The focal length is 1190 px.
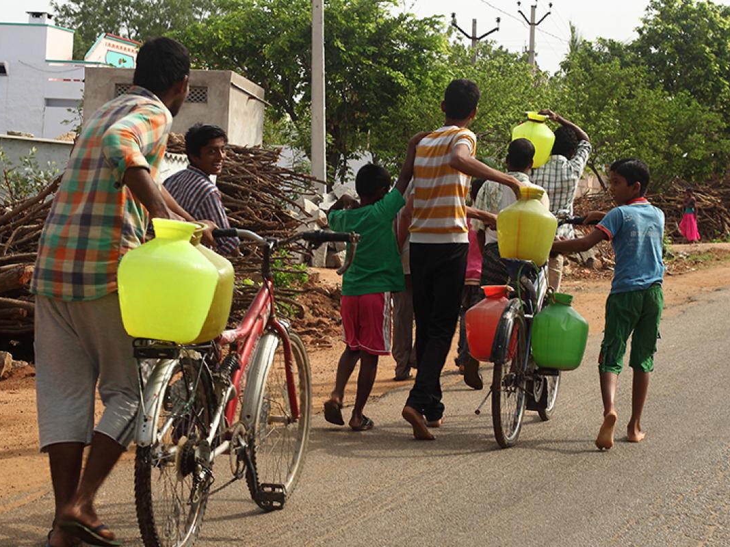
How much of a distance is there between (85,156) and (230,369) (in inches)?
37.1

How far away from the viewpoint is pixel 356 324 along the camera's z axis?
6.71m

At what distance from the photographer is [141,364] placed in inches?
159

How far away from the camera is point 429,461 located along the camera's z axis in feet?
20.3

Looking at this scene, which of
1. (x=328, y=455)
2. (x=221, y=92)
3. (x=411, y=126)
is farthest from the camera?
(x=411, y=126)

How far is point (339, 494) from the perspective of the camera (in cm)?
549

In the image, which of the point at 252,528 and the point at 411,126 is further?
the point at 411,126

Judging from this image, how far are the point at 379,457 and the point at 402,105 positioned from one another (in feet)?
76.0

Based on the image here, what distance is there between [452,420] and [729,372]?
294 cm

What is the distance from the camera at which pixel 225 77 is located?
60.0ft

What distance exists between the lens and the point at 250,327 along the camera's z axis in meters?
4.64

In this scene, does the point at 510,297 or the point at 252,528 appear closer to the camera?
the point at 252,528

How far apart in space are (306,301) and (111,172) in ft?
29.0

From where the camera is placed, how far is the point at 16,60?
4990 cm

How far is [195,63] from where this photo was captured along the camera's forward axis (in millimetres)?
30972

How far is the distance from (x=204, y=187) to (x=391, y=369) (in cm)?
411

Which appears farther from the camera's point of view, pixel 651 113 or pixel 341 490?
pixel 651 113

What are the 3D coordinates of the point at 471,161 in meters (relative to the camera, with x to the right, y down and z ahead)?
(0.56, -0.59, 6.29)

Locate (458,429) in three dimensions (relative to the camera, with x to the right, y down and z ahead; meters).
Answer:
(0.55, 0.92, 7.00)

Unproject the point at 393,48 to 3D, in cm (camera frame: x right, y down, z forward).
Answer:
(72, -563, 2977)

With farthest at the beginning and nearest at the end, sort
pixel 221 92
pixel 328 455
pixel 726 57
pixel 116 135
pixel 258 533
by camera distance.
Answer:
1. pixel 726 57
2. pixel 221 92
3. pixel 328 455
4. pixel 258 533
5. pixel 116 135

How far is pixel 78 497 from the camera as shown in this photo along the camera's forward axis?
413cm

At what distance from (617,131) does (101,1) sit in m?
45.2
